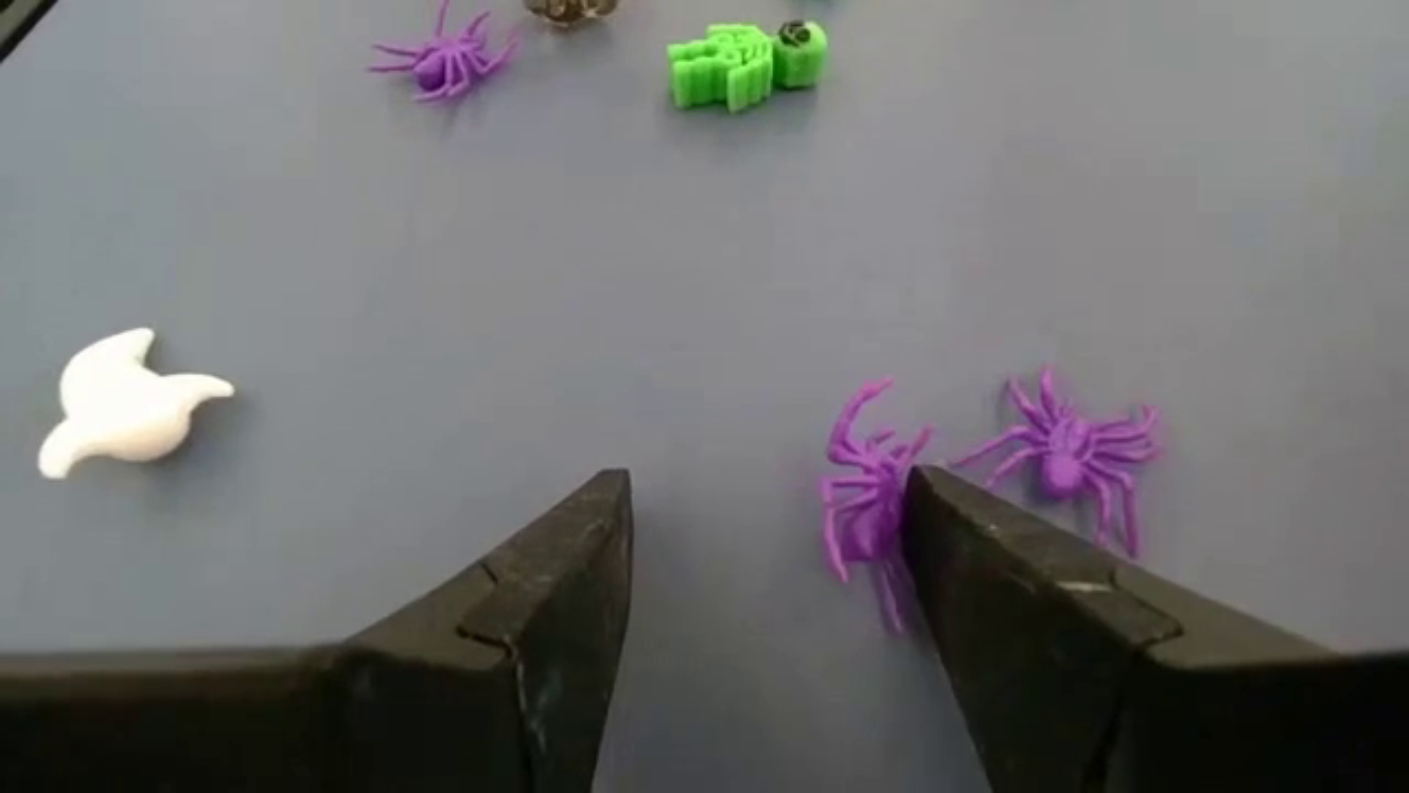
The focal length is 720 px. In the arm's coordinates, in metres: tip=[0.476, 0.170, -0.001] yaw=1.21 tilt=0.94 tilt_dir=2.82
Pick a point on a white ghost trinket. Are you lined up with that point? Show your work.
White ghost trinket: pixel (122, 406)
Where the gripper would land if it went straight down: (765, 526)
Offset right in the picture ≈ -0.105 m
Offset up in the picture ≈ 0.017 m
Picture right, in the arm's axes = (cos(yaw), sin(yaw)) = (cos(1.21), sin(1.21)) = (0.353, 0.936)
Picture up, in the arm's axes = (-sin(yaw), cos(yaw)) = (-0.936, 0.353)
Move = offset right × picture right + offset up × picture up = -0.105 × (0.353, 0.936) + 0.017 × (-0.936, 0.353) = (-0.053, -0.092) m
Target = tip + move = (0.476, 0.170) + (-0.053, -0.092) = (0.423, 0.078) m
Distance to move = √((-0.053)² + (-0.092)²) = 0.106 m
Lined up (within 0.02 m)? 0.106 ≥ 0.02, so no
